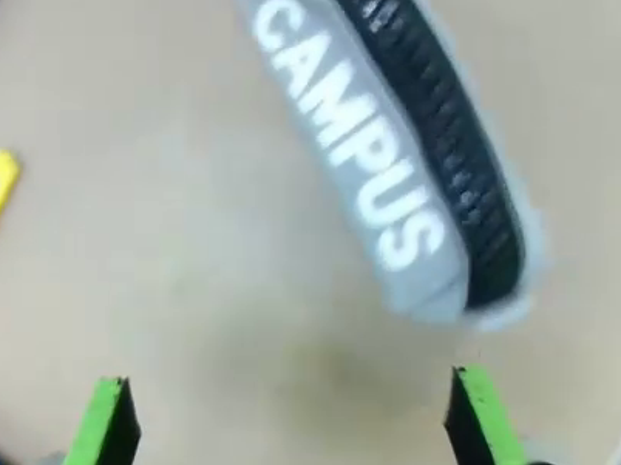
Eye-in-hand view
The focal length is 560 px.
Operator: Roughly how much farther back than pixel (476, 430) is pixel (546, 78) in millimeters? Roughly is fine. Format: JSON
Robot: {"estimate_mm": 194}
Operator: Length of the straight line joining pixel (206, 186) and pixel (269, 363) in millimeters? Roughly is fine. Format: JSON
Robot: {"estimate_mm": 107}
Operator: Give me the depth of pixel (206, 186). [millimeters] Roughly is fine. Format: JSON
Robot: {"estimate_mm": 312}
